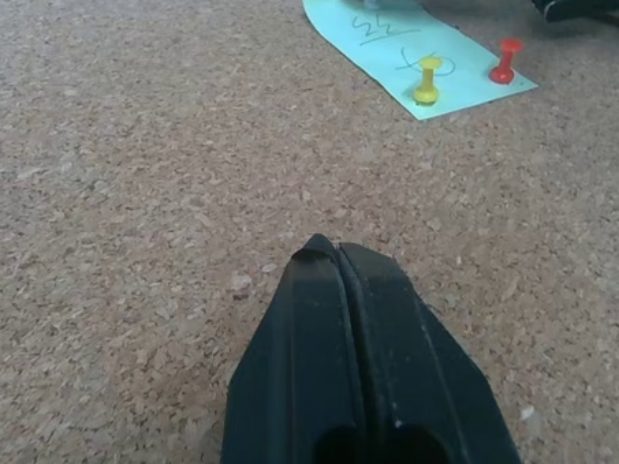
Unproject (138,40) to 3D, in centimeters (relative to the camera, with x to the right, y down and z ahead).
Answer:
(-5.7, -6.4, 17.6)

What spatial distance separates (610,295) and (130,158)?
116 millimetres

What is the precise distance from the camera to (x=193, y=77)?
0.163 meters

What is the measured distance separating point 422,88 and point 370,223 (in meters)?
0.060

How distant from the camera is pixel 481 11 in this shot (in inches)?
8.48

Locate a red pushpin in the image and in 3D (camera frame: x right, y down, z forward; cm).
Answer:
[504, 62], at (6.4, -5.6, 17.6)

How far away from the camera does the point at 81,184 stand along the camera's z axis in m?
0.126

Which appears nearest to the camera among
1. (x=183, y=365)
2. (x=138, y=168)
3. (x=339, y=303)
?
(x=339, y=303)

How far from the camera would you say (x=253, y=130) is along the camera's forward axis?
0.482ft

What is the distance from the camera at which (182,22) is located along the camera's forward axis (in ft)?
0.613

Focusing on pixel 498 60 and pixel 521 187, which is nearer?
pixel 521 187

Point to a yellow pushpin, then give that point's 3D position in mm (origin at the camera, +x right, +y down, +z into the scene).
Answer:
(429, 82), at (37, -46, 165)

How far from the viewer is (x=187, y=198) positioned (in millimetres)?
126

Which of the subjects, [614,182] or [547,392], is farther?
[614,182]

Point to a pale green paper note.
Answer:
[414,55]

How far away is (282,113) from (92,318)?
3.14 inches

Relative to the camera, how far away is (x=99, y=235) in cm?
11.6

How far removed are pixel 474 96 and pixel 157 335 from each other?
122 millimetres

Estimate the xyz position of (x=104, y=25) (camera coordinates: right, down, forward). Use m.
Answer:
(-0.071, -0.071, 0.181)

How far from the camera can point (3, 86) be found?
0.494 ft
